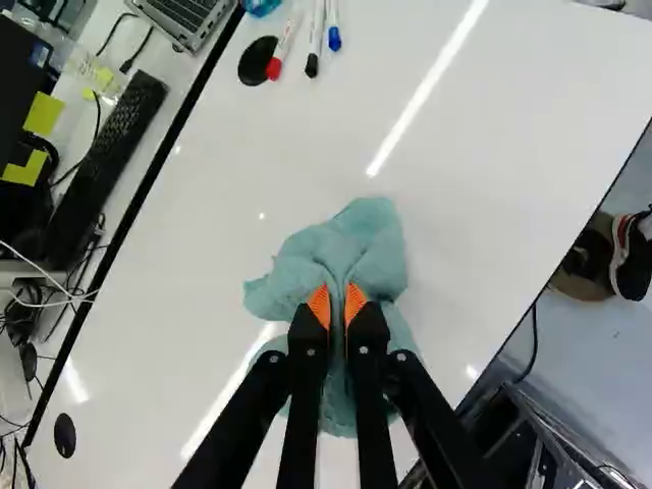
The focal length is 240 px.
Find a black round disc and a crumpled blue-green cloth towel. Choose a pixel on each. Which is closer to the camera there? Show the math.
Black round disc: at (257, 61), depth: about 39.8 cm
Crumpled blue-green cloth towel: at (357, 239), depth: about 20.5 cm
Comparison: 20.5 < 39.8
Closer to the camera: crumpled blue-green cloth towel
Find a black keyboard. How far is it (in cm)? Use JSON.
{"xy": [110, 143], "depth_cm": 47.3}
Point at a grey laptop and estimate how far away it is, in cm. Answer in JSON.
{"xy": [188, 13], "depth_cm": 44.2}
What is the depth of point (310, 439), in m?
0.089
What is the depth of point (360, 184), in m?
0.313
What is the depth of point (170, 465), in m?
0.361
